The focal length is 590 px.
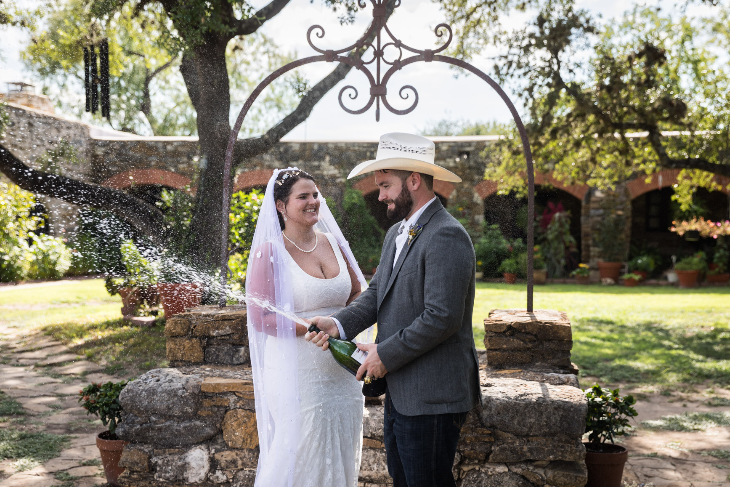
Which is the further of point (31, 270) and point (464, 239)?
point (31, 270)

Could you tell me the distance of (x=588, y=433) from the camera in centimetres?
360

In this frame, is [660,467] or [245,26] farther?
[245,26]

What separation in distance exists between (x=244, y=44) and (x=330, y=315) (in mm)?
15626

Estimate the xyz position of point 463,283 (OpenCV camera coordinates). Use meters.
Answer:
(0.32, 0.13, 1.92)

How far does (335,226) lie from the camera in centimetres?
292

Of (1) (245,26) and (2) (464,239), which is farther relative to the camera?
(1) (245,26)

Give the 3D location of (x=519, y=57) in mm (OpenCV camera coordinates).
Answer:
(1897, -2280, 7187)

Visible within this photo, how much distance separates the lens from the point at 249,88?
1932 cm

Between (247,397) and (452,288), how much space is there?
1527mm

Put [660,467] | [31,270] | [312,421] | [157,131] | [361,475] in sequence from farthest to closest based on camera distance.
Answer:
[157,131]
[31,270]
[660,467]
[361,475]
[312,421]

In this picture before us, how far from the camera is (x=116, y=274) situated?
8401mm

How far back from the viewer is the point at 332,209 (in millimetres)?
11780

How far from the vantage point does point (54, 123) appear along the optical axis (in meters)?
11.2

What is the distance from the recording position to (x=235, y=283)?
5923mm

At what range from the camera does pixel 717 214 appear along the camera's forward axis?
47.3ft

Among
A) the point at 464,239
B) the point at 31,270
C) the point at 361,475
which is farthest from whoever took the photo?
the point at 31,270

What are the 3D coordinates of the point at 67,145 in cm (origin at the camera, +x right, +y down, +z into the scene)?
(-575, -189, 1130)

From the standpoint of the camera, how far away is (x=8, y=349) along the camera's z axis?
656 centimetres

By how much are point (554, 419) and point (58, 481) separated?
274 cm

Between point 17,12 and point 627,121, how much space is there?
729 centimetres

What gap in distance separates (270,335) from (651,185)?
12.3 m

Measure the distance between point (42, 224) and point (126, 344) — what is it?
6237mm
